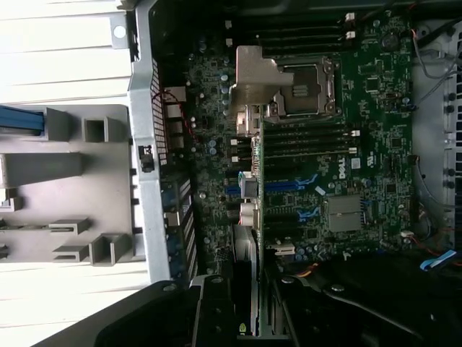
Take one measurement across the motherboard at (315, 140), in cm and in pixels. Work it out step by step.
Physical span ≈ 28.6 cm
Edges: (187, 157), (411, 129)
Span in pixels = √((411 − 187)² + (157 − 129)²) = 226 px
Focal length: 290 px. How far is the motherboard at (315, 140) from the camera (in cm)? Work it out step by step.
Distance from the camera = focal length × physical span / span in pixels = 290 × 28.6 / 226 = 36.7 cm
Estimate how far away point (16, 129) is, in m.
0.290
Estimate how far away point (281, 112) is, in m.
0.348
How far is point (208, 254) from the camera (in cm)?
36.9
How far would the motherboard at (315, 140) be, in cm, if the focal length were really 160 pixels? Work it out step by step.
Distance from the camera = focal length × physical span / span in pixels = 160 × 28.6 / 226 = 20.2 cm
